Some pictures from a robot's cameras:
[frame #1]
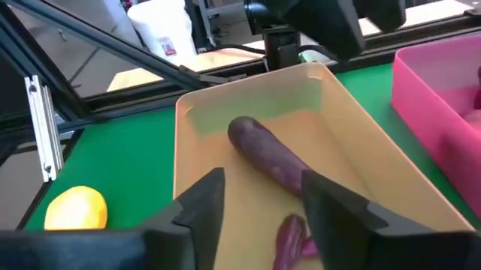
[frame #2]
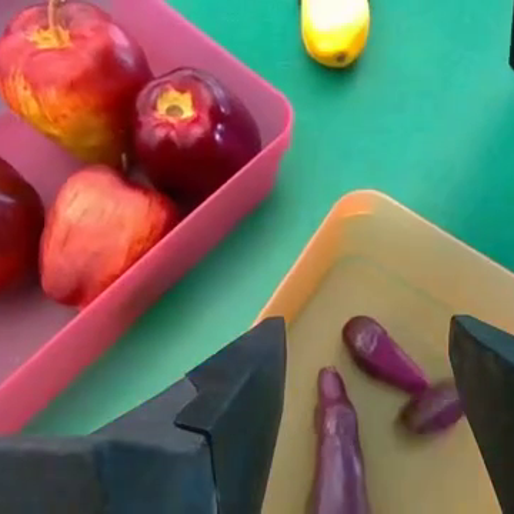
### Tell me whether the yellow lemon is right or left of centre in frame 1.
left

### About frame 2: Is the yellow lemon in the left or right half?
right

